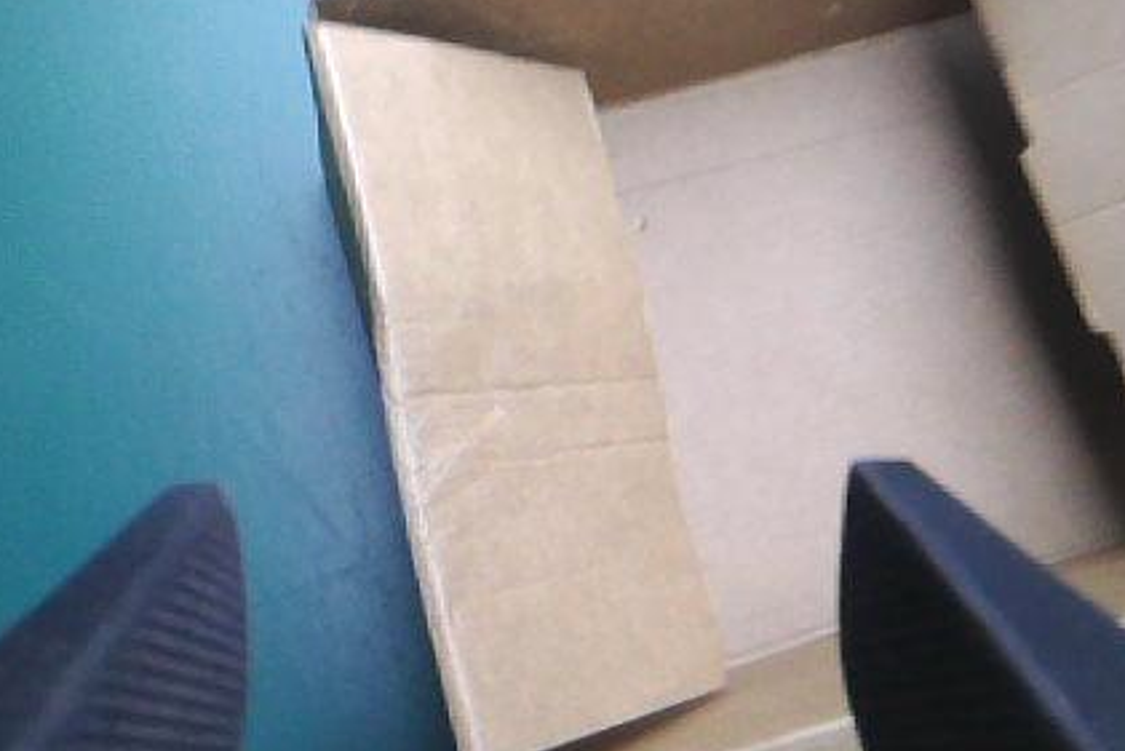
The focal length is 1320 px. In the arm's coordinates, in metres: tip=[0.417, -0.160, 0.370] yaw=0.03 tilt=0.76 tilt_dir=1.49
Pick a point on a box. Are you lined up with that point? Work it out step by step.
Box: pixel (701, 239)
Where the gripper would land if lowered straight down: (462, 675)
Offset right in the image: about 0.084 m
Offset up in the image: about 0.140 m
Image right, in the arm's axes = (cos(yaw), sin(yaw)) = (cos(0.03), sin(0.03)) = (1.000, 0.030)
Image up, in the arm's axes = (-sin(yaw), cos(yaw)) = (-0.030, 1.000)
Move = offset right * image right + offset up * image up = 0.084 * (1.000, 0.030) + 0.140 * (-0.030, 1.000) = (0.080, 0.143) m
Goal = tip + move = (0.417, -0.160) + (0.080, 0.143) = (0.497, -0.017) m
Distance to move = sqrt(0.080^2 + 0.143^2) = 0.164 m
Lined up (within 0.02 m)? 0.164 >= 0.02, so no
